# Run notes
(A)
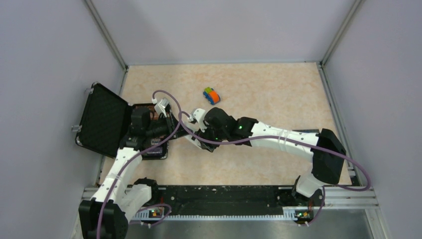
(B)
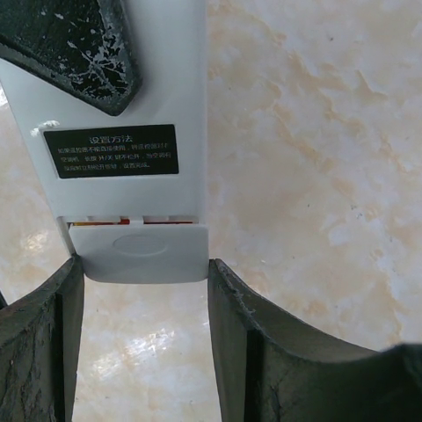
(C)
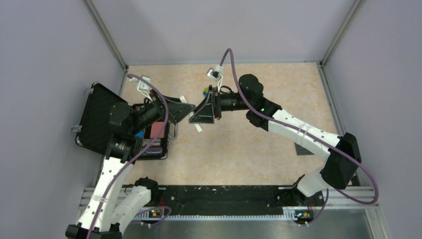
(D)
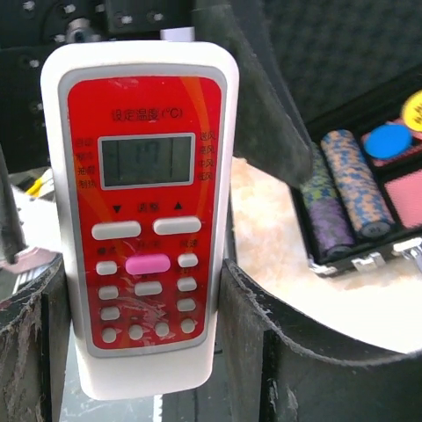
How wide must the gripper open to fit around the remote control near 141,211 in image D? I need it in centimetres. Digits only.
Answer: 5.1
